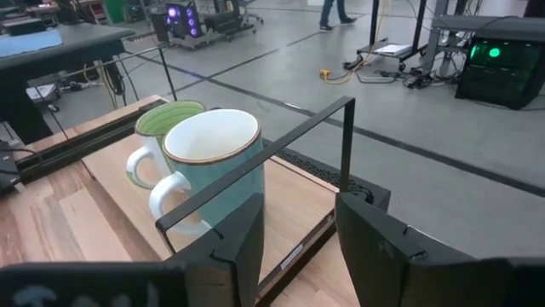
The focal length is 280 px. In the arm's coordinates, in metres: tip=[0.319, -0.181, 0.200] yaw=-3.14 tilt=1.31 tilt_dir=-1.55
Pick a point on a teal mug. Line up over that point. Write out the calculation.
Teal mug: at (215, 140)
Spot straight below the gripper: below the picture
Offset right in the picture ≈ -0.076 m
Offset up in the picture ≈ 0.157 m
Picture right, in the arm's axes = (cos(yaw), sin(yaw)) = (cos(-3.14), sin(-3.14)) = (-1.000, -0.002)
Picture up, in the arm's axes = (-sin(yaw), cos(yaw)) = (0.002, -1.000)
Move = offset right × picture right + offset up × picture up = -0.076 × (-1.000, -0.002) + 0.157 × (0.002, -1.000) = (0.076, -0.157) m
Target = tip + move = (0.319, -0.181) + (0.076, -0.157) = (0.395, -0.338) m
Length of the move = √(0.076² + (-0.157)²) = 0.174 m
Lined up before moving (within 0.02 m)? 0.174 ≥ 0.02, so no
